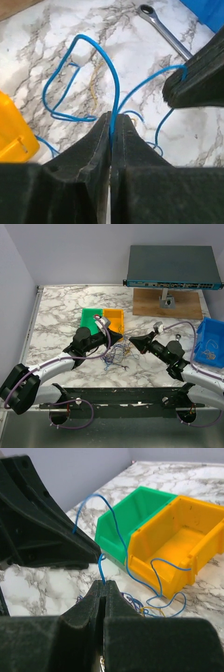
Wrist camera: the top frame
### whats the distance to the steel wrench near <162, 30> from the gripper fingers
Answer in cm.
36.9 cm

